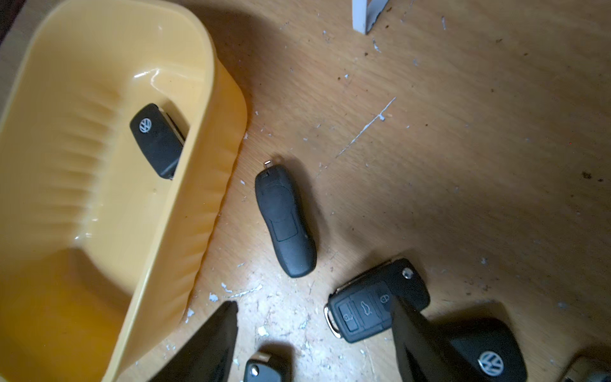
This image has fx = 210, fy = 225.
Is it pixel (152,58) or pixel (301,244) that's farther from the camera? Farther: pixel (152,58)
What distance is pixel (521,241) from the camera at? Approximately 13.9 cm.
Work out how much farther pixel (100,196) lies from the camera than pixel (352,367) does. Something like 6.4 cm.
Estimate the distance between the camera and pixel (473,73). 15.5 cm.
Compute the depth of pixel (489,176) in camera coordinates. Close to 14.7 cm.
Q: distance between pixel (489,176) and pixel (100,196)? Close to 34.5 cm.
